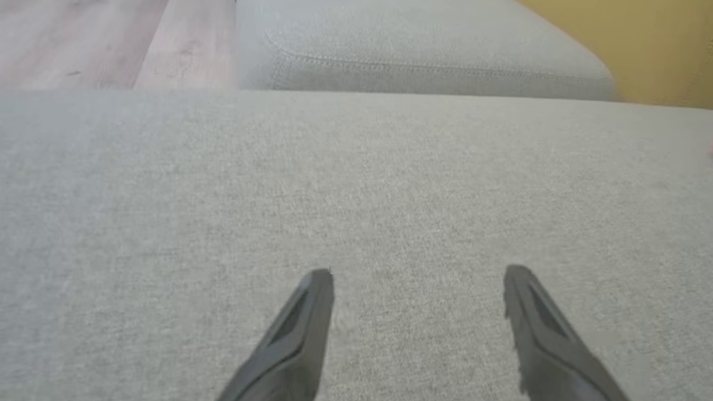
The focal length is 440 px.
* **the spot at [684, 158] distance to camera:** 0.32 m
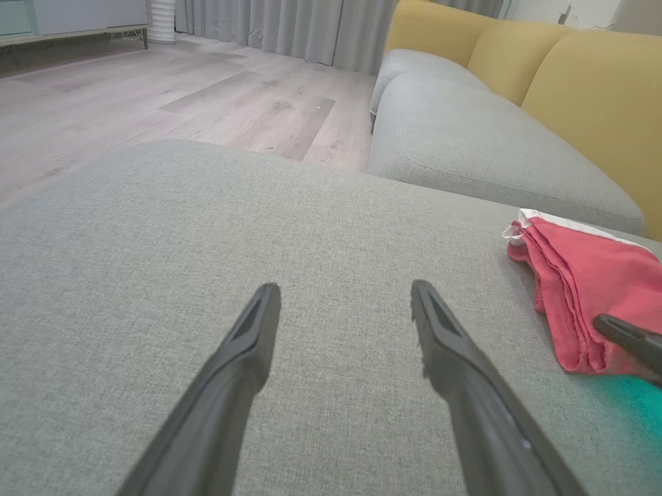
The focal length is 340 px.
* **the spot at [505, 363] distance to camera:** 0.22 m
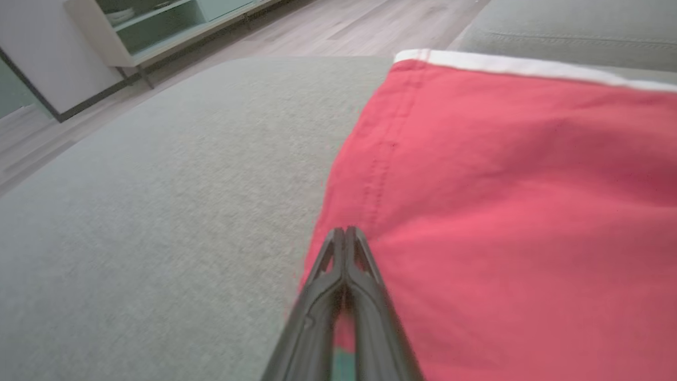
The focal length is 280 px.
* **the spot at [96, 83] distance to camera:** 1.81 m
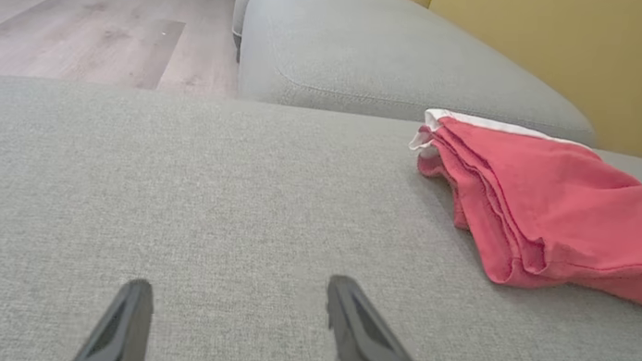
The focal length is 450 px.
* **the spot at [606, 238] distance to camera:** 0.29 m
